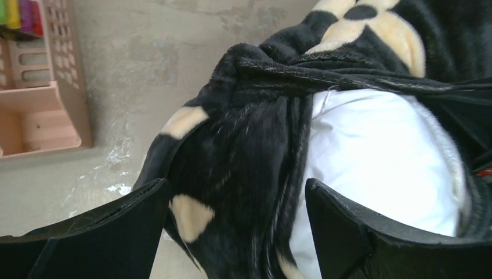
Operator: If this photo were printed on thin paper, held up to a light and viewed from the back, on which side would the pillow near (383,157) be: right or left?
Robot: left
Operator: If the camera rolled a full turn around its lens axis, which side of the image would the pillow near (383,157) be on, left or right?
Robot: right
